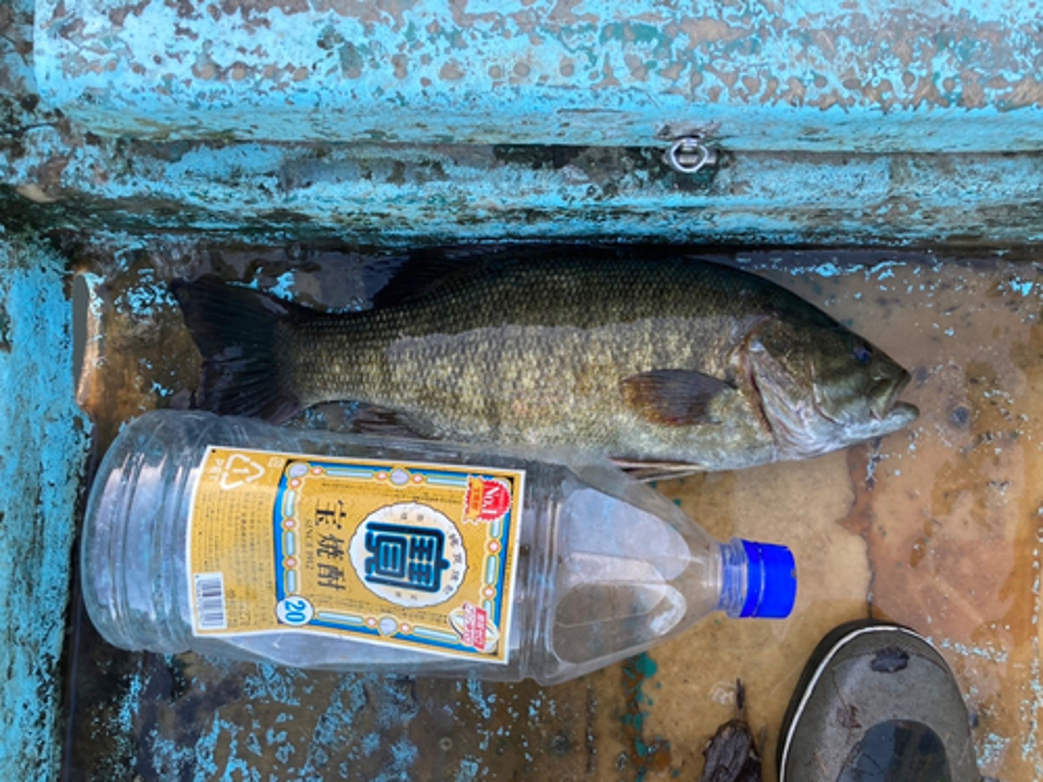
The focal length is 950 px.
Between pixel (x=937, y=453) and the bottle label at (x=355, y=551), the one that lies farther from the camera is pixel (x=937, y=453).
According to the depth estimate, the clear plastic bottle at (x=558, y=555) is 18.8 inches from the camera.
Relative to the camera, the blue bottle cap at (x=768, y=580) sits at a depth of 17.2 inches.
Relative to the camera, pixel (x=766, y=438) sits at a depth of 19.7 inches.
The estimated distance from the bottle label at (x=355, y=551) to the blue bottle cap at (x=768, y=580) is 7.5 inches.
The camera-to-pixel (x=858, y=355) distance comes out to 19.7 inches.
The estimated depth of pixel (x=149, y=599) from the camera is 19.4 inches.
